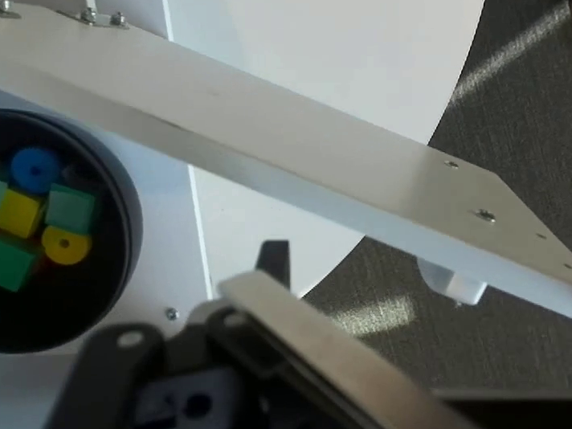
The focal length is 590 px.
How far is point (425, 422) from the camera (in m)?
0.078
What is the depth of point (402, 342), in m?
1.360
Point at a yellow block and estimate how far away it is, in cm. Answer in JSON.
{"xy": [18, 211], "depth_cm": 43.1}
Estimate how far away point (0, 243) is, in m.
0.423
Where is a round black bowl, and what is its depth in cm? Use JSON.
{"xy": [14, 324], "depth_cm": 42.3}
